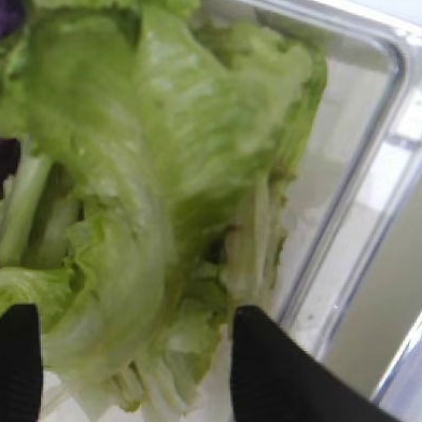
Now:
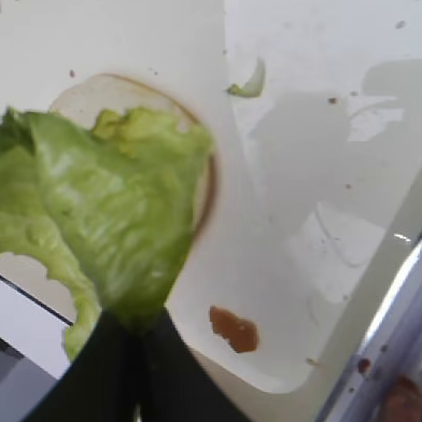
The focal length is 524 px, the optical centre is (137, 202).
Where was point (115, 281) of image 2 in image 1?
moved
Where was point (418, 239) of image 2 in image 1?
out of view
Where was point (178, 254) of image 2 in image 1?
moved
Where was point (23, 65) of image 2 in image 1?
out of view
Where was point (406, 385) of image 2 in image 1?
out of view
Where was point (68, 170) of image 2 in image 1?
moved
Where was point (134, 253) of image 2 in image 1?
moved
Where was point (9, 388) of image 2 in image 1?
out of view
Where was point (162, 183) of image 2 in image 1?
moved
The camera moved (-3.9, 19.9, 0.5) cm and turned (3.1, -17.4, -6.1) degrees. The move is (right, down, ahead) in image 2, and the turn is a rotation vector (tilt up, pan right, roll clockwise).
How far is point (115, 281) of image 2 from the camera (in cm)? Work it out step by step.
Match in image 1: it moved, so can't triangulate
Depth ~ 10.8 cm
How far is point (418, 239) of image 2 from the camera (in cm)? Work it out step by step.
Match in image 1: out of view, so can't triangulate
Depth ~ 18.3 cm
